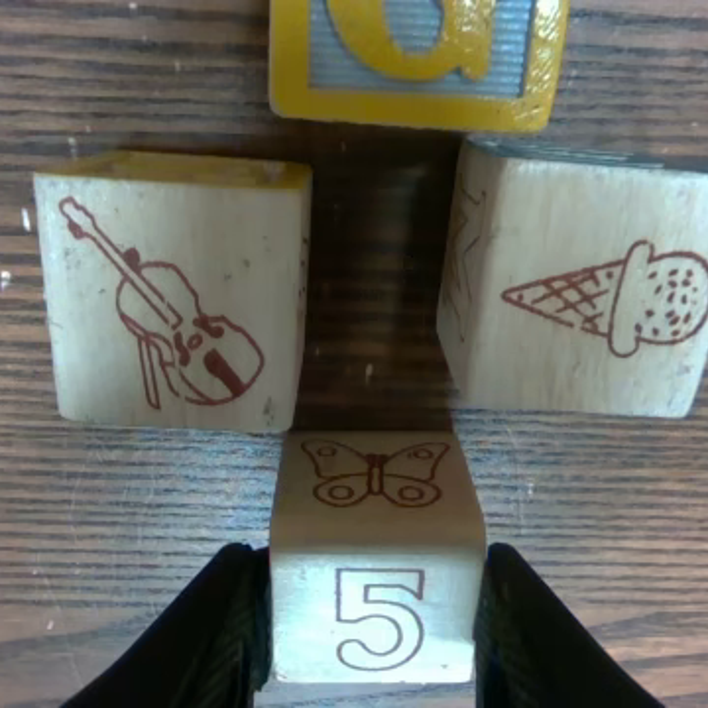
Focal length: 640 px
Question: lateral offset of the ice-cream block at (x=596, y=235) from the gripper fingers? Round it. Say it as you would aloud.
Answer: Three centimetres right.

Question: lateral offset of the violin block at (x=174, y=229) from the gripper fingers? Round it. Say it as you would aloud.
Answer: Two centimetres left.

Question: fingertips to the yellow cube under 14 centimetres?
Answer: Yep.

